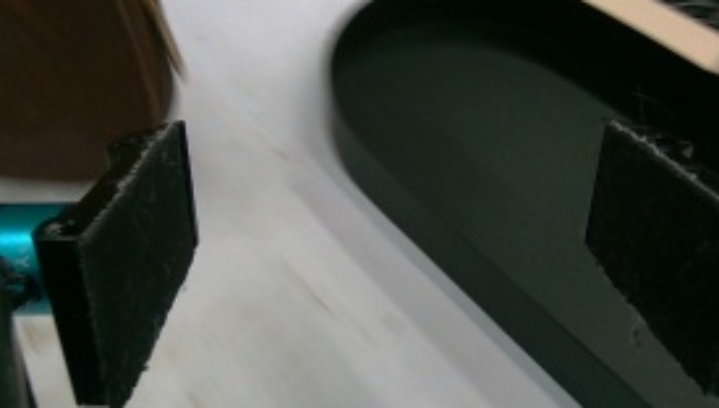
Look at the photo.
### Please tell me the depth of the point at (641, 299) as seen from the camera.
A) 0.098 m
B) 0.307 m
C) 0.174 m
A

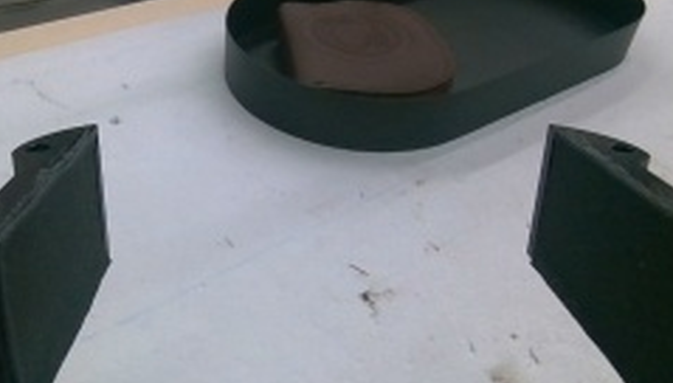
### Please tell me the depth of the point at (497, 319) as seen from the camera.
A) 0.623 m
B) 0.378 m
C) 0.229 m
C

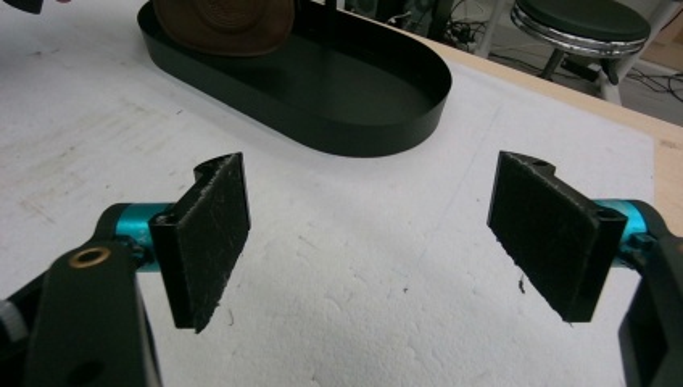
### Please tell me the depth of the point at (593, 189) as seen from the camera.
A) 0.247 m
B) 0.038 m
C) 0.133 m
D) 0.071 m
A

